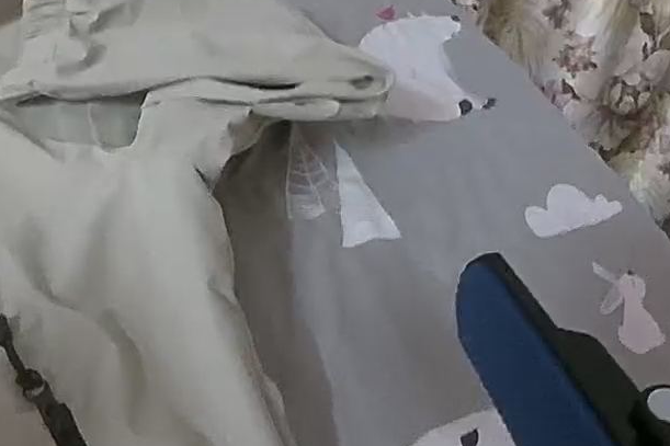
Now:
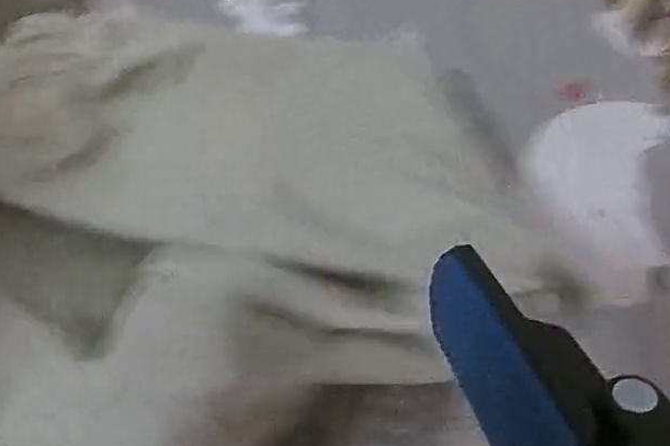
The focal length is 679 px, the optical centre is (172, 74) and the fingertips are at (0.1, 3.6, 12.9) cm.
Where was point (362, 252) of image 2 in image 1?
[268, 66]
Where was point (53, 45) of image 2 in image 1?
[51, 8]
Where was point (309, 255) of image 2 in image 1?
[238, 74]
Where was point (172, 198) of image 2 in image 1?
[149, 67]
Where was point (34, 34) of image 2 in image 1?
[37, 4]
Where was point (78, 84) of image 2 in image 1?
[73, 26]
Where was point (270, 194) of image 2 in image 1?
[206, 53]
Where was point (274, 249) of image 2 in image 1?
[216, 74]
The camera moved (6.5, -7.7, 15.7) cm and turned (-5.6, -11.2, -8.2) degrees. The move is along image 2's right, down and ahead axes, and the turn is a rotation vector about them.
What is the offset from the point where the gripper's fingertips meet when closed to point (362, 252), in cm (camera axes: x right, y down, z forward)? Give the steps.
Same point in image 1: (268, 66)
Lens distortion: noticeable, but triangulation still works here
Corrected for the turn = (268, 66) rotated by (5.6, 11.2, 8.2) degrees = (415, 22)
Parallax in y = 22 - 252 = -230 px
Pixels from centre = 22 - 74 = -52 px
Depth = (focal length · move down - pixels from centre · move ahead) / parallax = (679 · (-7.7) - (-52) · 15.7) / (-230) = (-5228.3 - (-816.4)) / (-230) = -4411.9 / (-230) = 19.2 cm
Right of the camera ≈ 5.7 cm
Down from the camera ≈ 5.3 cm
From the fingertips = (right, down, depth) - fingertips = (5.7, 5.3, 19.2) - (0.1, 3.6, 12.9) = (5.6, 1.7, 6.3) cm
Between the fingers? no
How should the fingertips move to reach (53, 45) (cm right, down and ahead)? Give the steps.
Same point in image 1: (51, 8)
Lens distortion: small
Corrected for the turn = (51, 8) rotated by (5.6, 11.2, 8.2) degrees = (199, -66)
Parallax in x = 199 - 53 = 146 px
Pixels from centre = 199 - 172 = 27 px
Depth = (focal length · move right - pixels from centre · move ahead) / parallax = (679 · 6.5 - 27 · 15.7) / 146 = (4413.5 - 423.9) / 146 = 3989.6 / 146 = 27.3 cm
Right of the camera = (x - centre x) · depth / focal length = (53 - 172) · 27.3 / 679 = -4.8 cm
Down from the camera = (y - centre y) · depth / focal length = (45 - 74) · 27.3 / 679 = -1.2 cm
From the fingertips = (right, down, depth) - fingertips = (-4.8, -1.2, 27.3) - (0.1, 3.6, 12.9) = (-4.9, -4.8, 14.4) cm
Between the fingers? no
